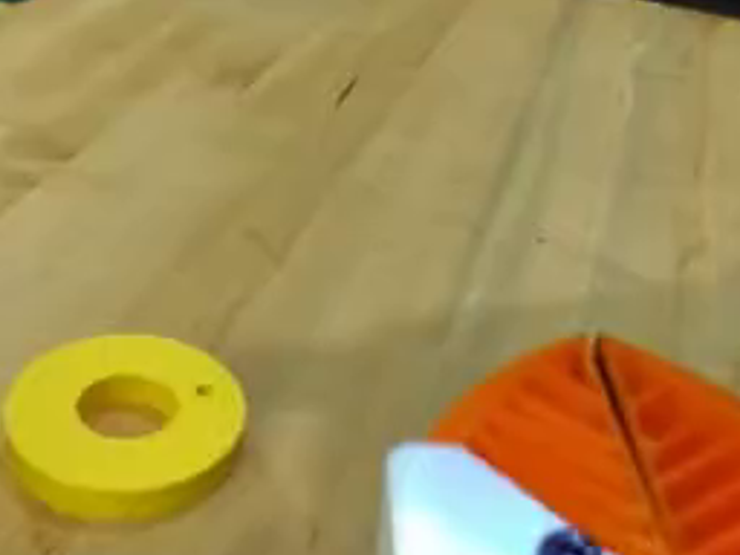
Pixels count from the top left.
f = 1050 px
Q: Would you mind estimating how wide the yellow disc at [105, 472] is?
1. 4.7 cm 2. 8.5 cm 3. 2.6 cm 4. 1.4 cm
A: 2
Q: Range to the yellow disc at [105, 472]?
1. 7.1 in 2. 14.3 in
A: 2
